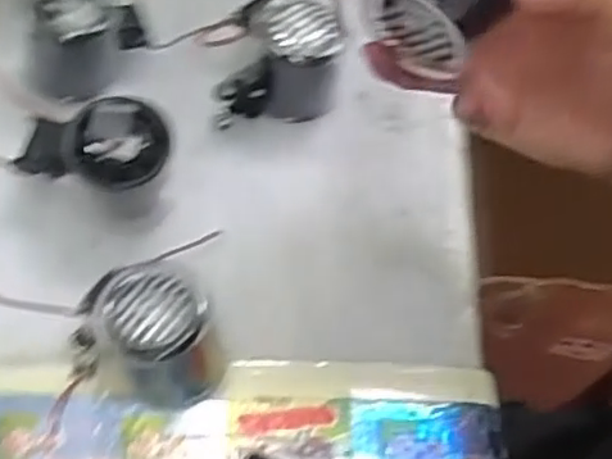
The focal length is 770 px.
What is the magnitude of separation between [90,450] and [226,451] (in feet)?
0.229

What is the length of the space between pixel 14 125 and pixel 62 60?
0.061 metres

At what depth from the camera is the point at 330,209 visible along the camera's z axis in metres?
0.461

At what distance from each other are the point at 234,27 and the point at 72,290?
192 millimetres

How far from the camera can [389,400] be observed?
0.406m

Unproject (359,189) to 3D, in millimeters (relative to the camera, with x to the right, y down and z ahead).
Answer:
(31, -23, 471)

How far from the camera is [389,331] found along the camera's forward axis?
43.6 cm

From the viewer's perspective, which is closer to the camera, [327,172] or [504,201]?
[327,172]

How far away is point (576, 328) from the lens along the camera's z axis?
794mm

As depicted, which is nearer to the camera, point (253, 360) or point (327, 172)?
point (253, 360)

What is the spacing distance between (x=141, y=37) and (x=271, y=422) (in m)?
0.246

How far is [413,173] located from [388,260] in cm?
6.1

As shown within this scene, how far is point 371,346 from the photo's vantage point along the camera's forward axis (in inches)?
16.98

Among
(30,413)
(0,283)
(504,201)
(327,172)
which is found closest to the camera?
(30,413)

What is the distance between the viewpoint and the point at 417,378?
41.4 cm

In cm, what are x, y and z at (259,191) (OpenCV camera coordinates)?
(-2.8, -2.2, 45.3)

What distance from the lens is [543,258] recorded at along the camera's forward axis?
2.242 feet

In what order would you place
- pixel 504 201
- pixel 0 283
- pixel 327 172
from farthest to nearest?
pixel 504 201 > pixel 327 172 > pixel 0 283

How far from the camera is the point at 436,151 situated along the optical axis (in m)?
0.488

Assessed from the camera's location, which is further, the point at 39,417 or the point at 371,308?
the point at 371,308

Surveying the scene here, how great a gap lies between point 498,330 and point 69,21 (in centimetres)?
45.2

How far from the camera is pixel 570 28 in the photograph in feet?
1.105

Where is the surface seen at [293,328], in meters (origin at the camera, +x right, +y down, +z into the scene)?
(-0.007, 0.055, 0.425)
